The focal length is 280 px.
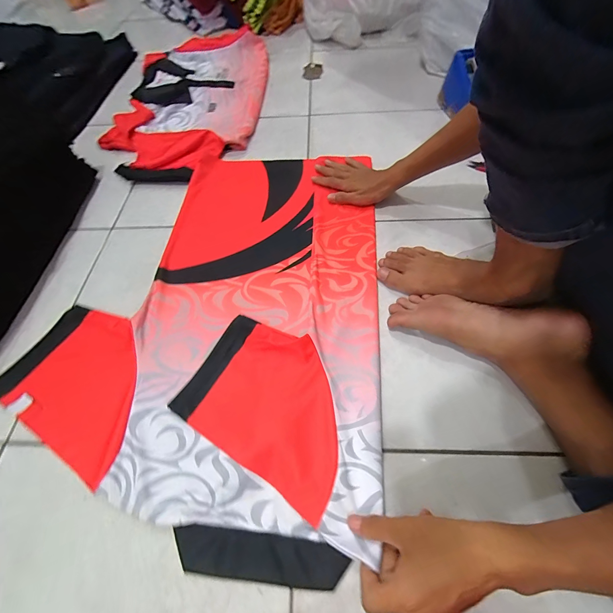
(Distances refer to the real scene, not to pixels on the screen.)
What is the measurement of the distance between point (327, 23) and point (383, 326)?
3.641 ft

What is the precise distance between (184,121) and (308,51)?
542 mm

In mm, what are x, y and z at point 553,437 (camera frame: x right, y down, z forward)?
(310, 165, 357)

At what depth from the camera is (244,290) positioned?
1.609 ft

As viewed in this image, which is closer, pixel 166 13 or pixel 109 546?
pixel 109 546

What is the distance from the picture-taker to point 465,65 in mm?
668

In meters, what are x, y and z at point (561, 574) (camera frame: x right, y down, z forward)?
(0.203, 0.213, 0.226)

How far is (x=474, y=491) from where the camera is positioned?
333 mm

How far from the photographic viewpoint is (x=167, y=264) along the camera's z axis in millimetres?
512

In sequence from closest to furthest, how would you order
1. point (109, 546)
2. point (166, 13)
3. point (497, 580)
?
point (497, 580) < point (109, 546) < point (166, 13)

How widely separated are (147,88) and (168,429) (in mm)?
890

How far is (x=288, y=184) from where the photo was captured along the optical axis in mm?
644

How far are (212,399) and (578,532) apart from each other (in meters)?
0.393

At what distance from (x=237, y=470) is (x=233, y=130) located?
73.1 centimetres

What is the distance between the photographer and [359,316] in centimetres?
44.7

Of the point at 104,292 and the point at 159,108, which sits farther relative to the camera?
the point at 159,108

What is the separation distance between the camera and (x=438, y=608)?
0.240 metres

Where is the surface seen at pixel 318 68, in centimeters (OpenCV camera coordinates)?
(3.8, -76.4, 91.1)

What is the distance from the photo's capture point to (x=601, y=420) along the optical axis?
31.0 centimetres

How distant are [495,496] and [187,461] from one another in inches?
14.73

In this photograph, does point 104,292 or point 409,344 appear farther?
point 104,292

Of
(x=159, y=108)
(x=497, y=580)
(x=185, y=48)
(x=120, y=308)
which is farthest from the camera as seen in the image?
(x=185, y=48)

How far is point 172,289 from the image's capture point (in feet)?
1.613
